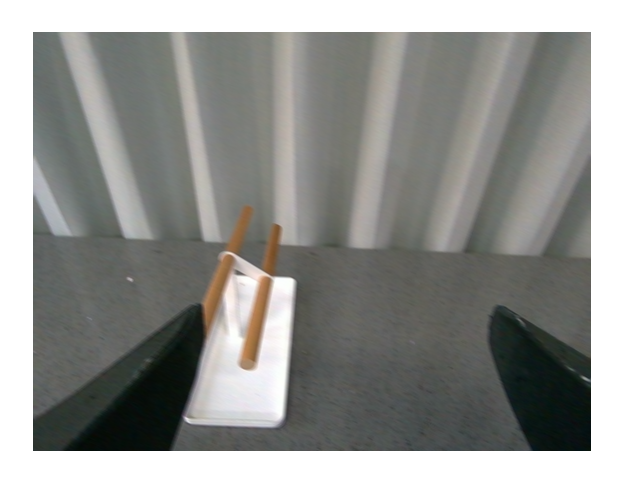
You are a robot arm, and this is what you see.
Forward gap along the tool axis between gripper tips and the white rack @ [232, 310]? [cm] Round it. 26 cm.
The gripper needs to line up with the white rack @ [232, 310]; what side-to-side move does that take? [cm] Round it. Left 11 cm.
